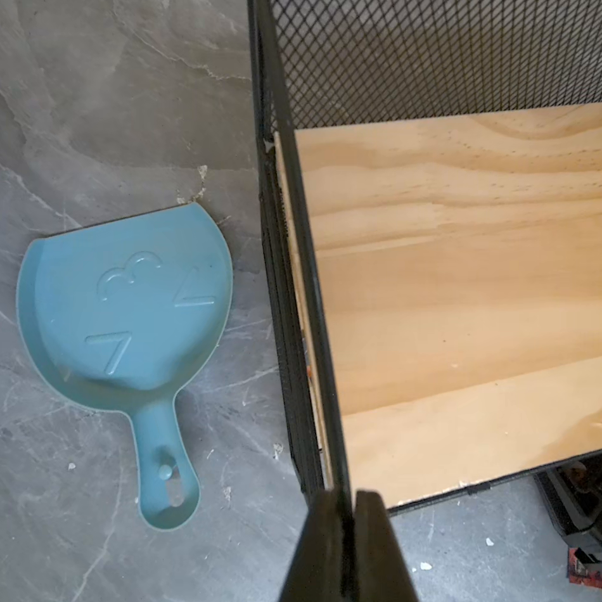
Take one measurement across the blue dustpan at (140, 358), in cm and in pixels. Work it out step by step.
Physical size ≈ 20.6 cm
Endpoints: (108, 222), (180, 525)
Size in the image = √((180 - 108)² + (525 - 222)²) = 311 px
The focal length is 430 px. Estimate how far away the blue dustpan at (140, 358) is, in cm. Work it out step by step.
Distance from the camera = focal length × physical size / size in the image = 430 × 20.6 / 311 = 28.5 cm
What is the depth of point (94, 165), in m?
0.327
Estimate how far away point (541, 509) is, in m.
0.342
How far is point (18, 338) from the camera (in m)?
0.300
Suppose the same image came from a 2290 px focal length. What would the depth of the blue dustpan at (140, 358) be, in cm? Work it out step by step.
Distance from the camera = focal length × physical size / size in the image = 2290 × 20.6 / 311 = 151.7 cm
